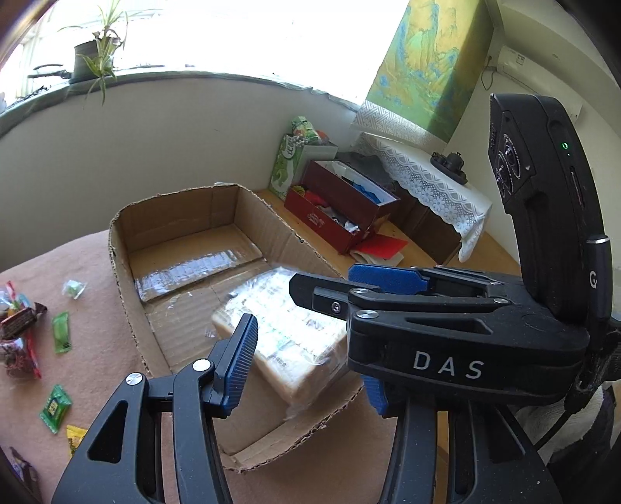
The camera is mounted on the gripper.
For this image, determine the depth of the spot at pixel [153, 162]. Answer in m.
0.546 metres.
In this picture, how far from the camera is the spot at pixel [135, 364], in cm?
15.4 centimetres.
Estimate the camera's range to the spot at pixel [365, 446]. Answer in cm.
16.1 centimetres.
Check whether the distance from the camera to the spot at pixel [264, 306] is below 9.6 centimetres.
Nope.
